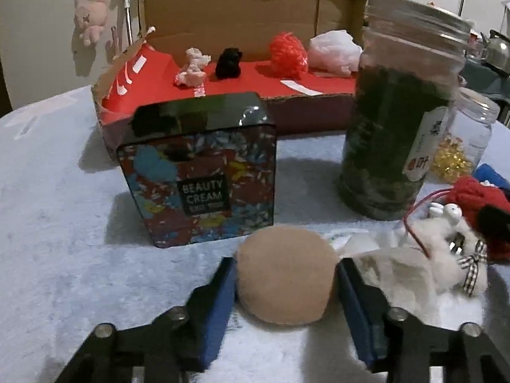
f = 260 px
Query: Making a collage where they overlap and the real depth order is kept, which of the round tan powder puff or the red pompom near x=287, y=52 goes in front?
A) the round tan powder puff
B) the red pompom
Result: A
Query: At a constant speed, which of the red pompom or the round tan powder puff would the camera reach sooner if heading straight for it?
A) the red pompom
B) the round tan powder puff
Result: B
